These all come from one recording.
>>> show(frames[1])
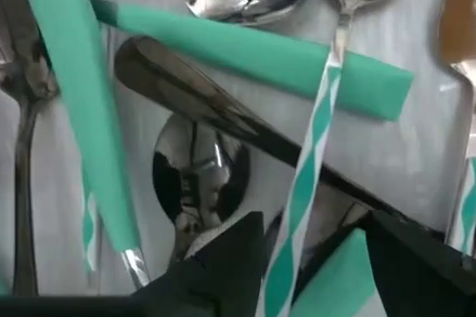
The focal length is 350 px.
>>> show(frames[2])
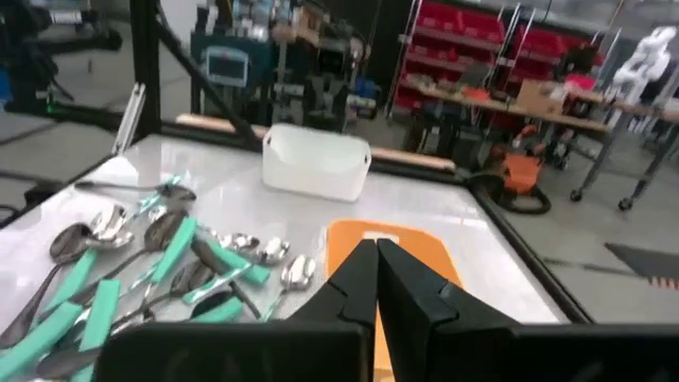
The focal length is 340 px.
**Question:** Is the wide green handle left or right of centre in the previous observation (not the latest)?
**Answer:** Right

